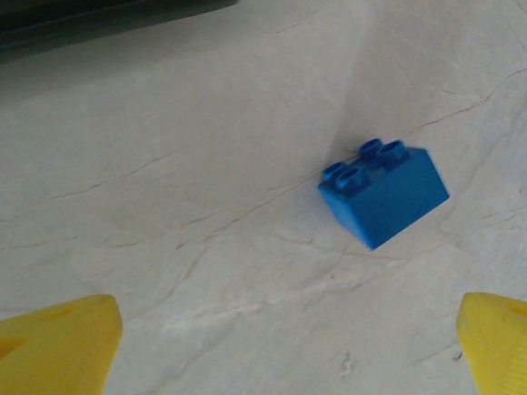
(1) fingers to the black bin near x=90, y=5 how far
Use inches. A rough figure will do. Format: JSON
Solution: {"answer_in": 4}
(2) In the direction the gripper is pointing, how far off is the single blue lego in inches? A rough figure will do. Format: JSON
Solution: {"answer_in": 1}
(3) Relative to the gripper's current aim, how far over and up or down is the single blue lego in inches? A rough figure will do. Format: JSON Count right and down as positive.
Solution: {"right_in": 1, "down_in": -1}
